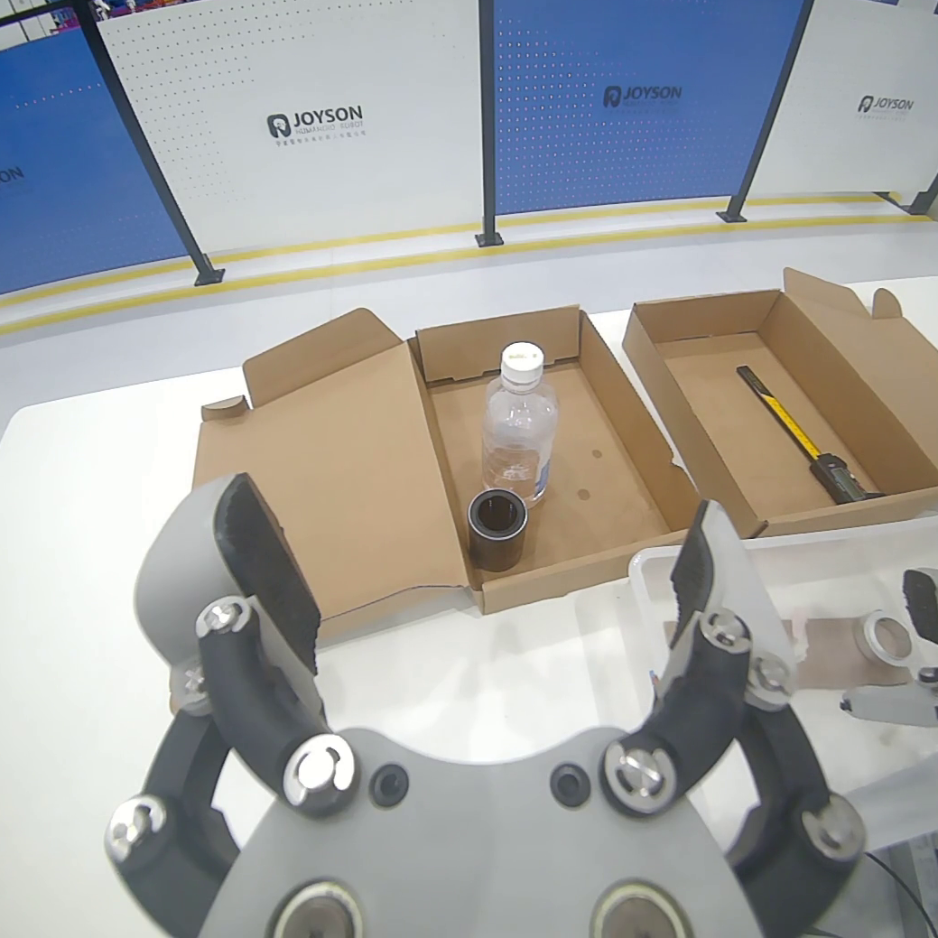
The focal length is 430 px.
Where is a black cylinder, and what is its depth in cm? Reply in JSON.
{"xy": [498, 515], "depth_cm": 38.3}
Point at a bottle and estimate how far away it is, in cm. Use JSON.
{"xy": [518, 430], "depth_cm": 34.0}
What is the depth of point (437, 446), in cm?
43.8
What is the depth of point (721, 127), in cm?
209.7
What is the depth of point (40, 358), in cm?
190.7
